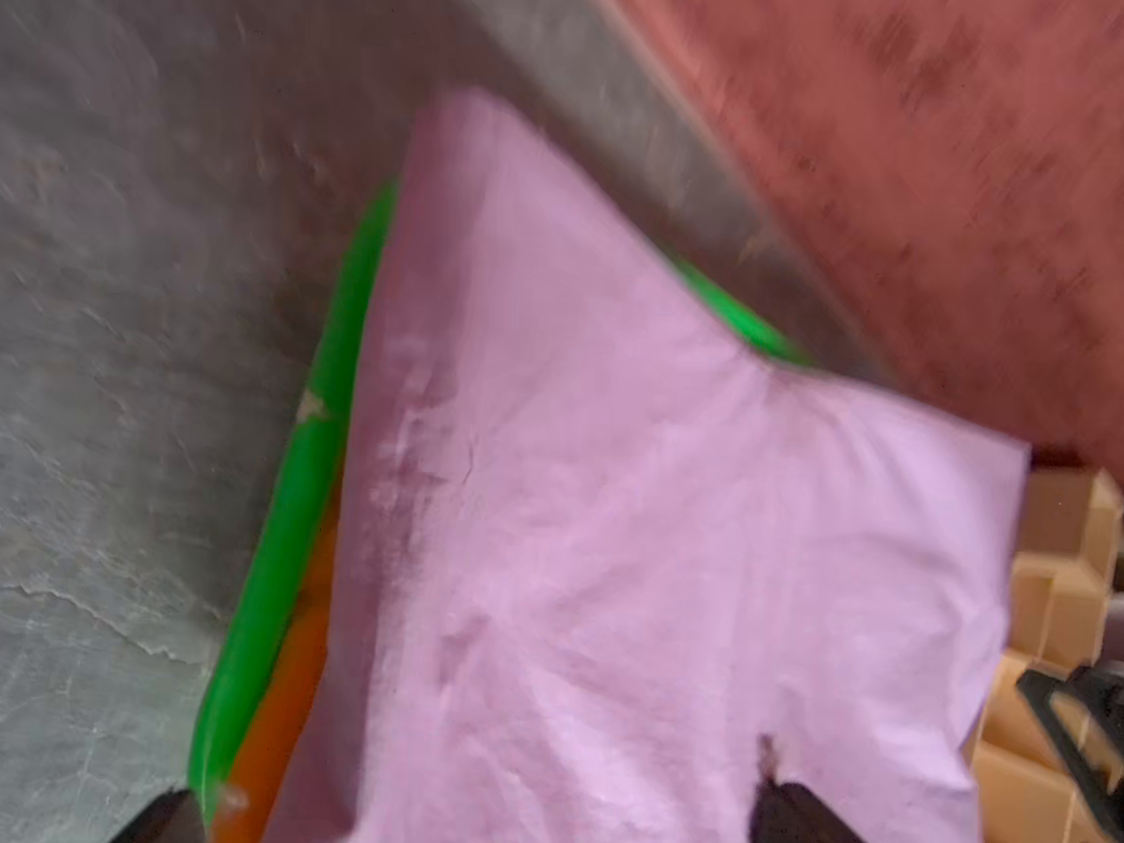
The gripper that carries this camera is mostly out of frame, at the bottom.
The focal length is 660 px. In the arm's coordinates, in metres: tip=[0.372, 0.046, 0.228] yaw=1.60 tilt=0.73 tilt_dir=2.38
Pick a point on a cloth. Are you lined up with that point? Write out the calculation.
Cloth: at (675, 549)
Where the gripper would land if it went straight down: (261, 631)
Offset right in the picture ≈ 0.138 m
Offset up in the picture ≈ 0.016 m
Picture right, in the arm's axes = (cos(yaw), sin(yaw)) = (cos(1.60), sin(1.60)) = (-0.029, 1.000)
Picture up, in the arm's axes = (-sin(yaw), cos(yaw)) = (-1.000, -0.029)
Move = offset right * picture right + offset up * picture up = 0.138 * (-0.029, 1.000) + 0.016 * (-1.000, -0.029) = (-0.020, 0.138) m
Target = tip + move = (0.372, 0.046) + (-0.020, 0.138) = (0.352, 0.184) m
Distance to move = sqrt((-0.020)^2 + 0.138^2) = 0.139 m
Lined up (within 0.02 m)? 0.139 >= 0.02, so no
